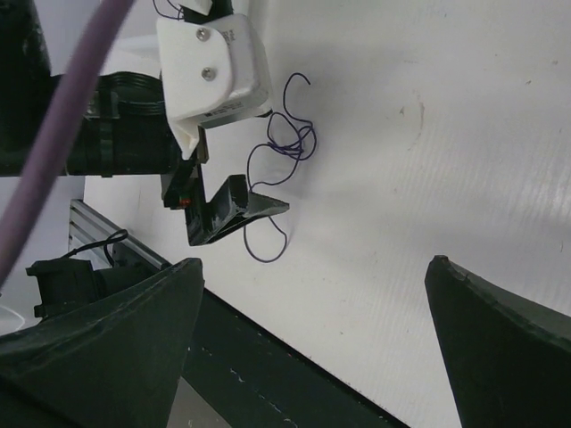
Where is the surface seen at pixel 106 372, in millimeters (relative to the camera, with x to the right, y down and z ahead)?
(-38, 33, 84)

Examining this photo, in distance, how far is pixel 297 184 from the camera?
14.31 inches

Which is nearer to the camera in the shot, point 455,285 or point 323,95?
point 455,285

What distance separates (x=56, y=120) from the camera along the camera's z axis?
0.673ft

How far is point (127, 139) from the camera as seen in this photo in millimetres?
227

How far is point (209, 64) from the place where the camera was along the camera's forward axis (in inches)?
6.59

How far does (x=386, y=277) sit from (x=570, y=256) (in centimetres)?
12.7

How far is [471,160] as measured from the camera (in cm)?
25.2

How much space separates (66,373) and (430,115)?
0.27 metres

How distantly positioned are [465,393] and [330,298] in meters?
0.23

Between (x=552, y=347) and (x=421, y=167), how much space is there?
0.23m

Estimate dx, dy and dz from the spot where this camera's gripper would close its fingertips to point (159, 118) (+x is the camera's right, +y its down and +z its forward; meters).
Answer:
(-0.084, -0.074, 0.083)

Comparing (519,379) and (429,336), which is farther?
(429,336)

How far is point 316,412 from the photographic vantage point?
35.7 centimetres

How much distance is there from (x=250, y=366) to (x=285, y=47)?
33.1 centimetres

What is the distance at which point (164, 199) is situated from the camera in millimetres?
269

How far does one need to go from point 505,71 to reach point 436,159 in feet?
0.23

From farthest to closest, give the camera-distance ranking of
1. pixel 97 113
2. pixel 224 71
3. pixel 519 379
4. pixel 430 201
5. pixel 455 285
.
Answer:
1. pixel 430 201
2. pixel 97 113
3. pixel 224 71
4. pixel 455 285
5. pixel 519 379

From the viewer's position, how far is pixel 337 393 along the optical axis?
0.34 meters

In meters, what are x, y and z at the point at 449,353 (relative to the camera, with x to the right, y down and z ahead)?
(0.052, 0.045, 0.119)

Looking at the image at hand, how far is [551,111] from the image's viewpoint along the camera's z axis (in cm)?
21.8

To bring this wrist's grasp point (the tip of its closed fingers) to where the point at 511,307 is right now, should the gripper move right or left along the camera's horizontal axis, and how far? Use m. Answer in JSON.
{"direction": "right", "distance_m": 0.044}

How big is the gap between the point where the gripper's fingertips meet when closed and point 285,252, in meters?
0.23

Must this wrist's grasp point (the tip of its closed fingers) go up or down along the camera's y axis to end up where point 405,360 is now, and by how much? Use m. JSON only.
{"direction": "down", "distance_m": 0.097}

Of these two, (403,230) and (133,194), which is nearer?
(403,230)

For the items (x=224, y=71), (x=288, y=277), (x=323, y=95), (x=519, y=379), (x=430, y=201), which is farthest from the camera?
(x=288, y=277)

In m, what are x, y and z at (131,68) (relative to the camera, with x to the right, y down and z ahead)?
(-0.225, -0.214, 0.581)
